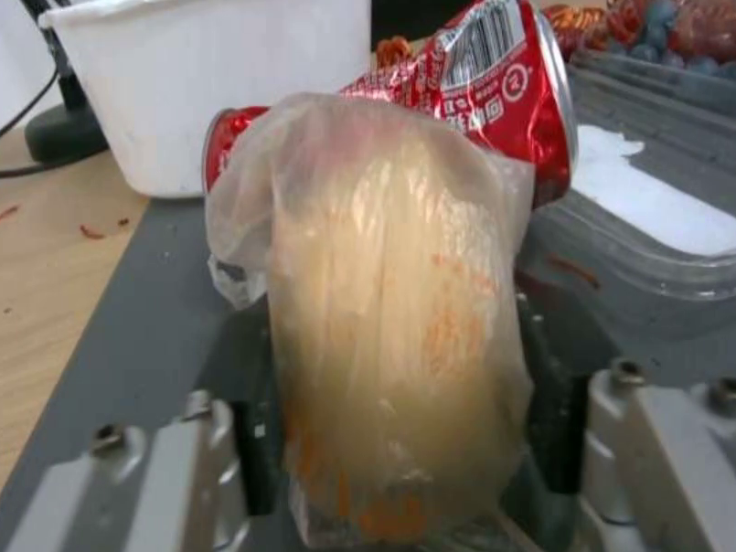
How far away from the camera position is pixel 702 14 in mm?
287

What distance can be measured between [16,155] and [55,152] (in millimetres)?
79

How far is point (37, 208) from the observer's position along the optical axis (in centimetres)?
33.1

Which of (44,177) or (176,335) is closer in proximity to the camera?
(176,335)

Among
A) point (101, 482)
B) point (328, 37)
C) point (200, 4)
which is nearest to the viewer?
point (101, 482)

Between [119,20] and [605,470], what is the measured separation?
256 millimetres

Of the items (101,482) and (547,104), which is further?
(547,104)

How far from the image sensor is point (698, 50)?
28.2 cm

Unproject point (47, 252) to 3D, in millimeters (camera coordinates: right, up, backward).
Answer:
(-201, 11, -269)

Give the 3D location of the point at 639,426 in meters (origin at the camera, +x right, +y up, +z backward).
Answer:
(0.043, -0.018, -0.072)

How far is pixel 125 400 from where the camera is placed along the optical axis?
6.21 inches

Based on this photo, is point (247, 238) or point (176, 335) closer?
point (247, 238)

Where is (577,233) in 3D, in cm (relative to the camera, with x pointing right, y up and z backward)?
(8.6, 1.3, -18.4)

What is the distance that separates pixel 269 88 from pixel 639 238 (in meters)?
0.191

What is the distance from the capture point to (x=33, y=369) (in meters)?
0.183

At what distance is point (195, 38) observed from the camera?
0.743 ft

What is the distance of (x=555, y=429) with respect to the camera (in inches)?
3.42

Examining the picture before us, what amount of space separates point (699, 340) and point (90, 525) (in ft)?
0.521

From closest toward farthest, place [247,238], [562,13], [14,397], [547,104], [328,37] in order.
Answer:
[247,238] → [547,104] → [14,397] → [328,37] → [562,13]

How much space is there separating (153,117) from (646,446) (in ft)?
0.863

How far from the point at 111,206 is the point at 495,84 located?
0.905 ft

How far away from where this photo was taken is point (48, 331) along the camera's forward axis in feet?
0.664

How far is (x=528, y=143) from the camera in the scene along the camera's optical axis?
0.144 metres
